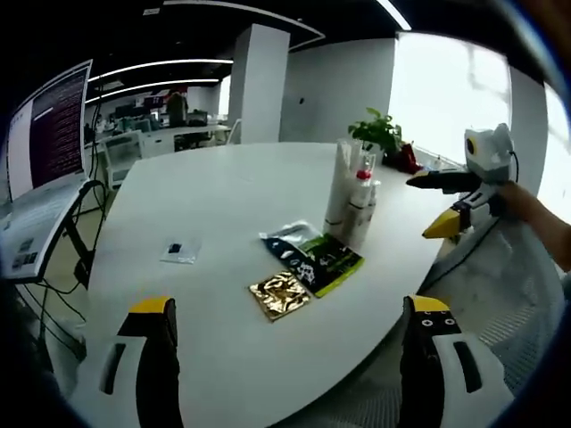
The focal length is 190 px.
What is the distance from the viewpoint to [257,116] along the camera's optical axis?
8.773 ft

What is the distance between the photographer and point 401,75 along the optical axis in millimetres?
1696

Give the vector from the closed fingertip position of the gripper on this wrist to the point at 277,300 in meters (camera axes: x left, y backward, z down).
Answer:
(0.014, -0.103, 0.061)

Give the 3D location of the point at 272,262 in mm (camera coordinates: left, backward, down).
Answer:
(27, -289, 75)

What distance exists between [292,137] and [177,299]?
3.721 metres

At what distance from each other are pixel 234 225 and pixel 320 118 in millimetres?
3142

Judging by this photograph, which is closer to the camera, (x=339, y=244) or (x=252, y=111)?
(x=339, y=244)

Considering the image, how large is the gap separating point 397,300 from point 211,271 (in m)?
0.283

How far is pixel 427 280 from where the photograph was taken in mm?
266

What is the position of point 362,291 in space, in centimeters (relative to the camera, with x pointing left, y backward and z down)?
(-10.8, -24.9, 11.4)

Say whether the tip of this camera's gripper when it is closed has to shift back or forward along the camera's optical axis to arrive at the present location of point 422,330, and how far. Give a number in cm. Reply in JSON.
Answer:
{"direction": "back", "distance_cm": 6.8}

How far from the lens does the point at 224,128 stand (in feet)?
7.611

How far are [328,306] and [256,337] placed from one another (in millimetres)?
102

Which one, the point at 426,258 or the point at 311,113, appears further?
the point at 311,113

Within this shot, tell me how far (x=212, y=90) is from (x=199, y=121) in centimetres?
347.0

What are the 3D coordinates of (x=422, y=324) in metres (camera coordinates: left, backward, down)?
(-0.062, -0.061, 0.051)

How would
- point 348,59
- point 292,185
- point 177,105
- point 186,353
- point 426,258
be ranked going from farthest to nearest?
point 177,105, point 348,59, point 292,185, point 426,258, point 186,353

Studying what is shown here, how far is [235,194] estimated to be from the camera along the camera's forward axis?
1.604 ft

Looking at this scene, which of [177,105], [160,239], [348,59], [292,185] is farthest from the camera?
[177,105]

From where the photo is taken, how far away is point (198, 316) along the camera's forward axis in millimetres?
187

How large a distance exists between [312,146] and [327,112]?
1989 millimetres

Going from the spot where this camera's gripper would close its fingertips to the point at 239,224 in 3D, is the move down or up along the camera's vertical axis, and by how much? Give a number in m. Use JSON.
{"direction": "up", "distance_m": 0.031}

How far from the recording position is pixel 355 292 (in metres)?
0.248

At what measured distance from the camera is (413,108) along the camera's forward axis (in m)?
1.783

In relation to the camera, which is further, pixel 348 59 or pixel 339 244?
pixel 348 59

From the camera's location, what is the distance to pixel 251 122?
8.744 ft

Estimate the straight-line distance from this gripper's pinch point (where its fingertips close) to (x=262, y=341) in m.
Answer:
0.108
